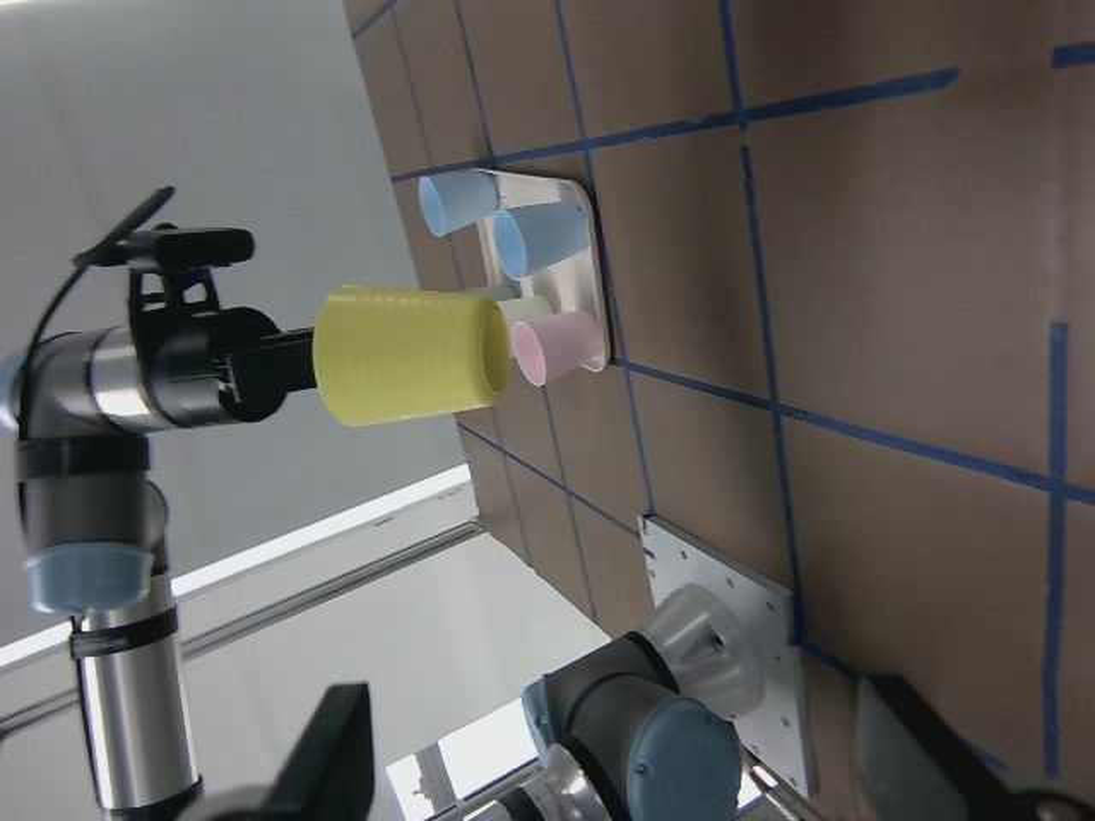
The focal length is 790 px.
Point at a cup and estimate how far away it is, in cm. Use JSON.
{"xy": [538, 238], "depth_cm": 81.9}
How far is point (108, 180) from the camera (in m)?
1.696
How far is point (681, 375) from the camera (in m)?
0.791
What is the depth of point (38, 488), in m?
0.521
